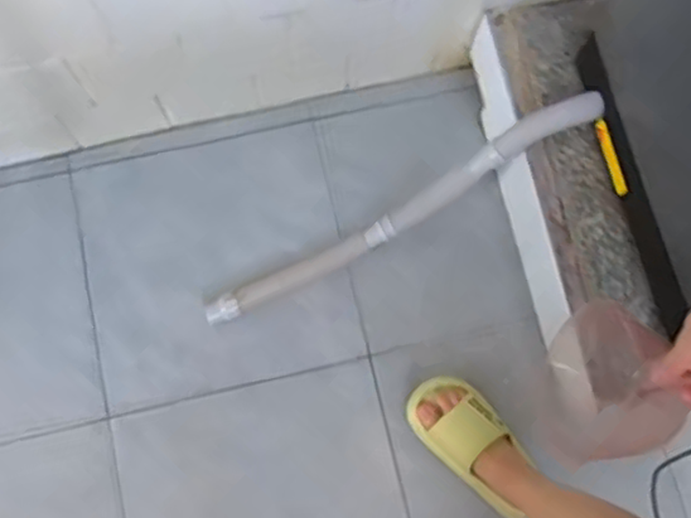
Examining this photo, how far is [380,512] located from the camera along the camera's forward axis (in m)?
1.092

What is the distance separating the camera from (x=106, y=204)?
1170 millimetres

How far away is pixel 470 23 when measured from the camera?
1141 mm

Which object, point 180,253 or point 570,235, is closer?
point 570,235

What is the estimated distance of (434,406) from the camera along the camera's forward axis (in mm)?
1050

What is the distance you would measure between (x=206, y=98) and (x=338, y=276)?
0.347 meters

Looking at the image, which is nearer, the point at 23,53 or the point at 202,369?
the point at 23,53

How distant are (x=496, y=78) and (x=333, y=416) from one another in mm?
569

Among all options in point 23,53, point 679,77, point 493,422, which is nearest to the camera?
point 23,53

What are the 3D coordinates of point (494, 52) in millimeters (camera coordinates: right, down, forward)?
(223, -308, 1085)

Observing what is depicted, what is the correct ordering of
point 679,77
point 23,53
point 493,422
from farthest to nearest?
point 679,77, point 493,422, point 23,53

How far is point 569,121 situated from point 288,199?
44.3 centimetres

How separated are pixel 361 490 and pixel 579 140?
60.4 cm

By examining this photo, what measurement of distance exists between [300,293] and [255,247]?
0.102m

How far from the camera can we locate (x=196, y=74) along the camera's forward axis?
3.587ft

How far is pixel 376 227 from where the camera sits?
112.5 centimetres

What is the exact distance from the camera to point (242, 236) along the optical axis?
45.39 inches

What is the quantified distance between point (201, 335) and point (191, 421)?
128mm

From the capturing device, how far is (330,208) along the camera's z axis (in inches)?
46.50

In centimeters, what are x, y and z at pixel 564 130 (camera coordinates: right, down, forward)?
(31.1, -18.3, 103.3)

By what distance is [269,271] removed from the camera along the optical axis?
3.774ft

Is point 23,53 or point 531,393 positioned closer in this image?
point 23,53

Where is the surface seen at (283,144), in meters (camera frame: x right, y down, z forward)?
(-0.101, -0.186, 1.186)
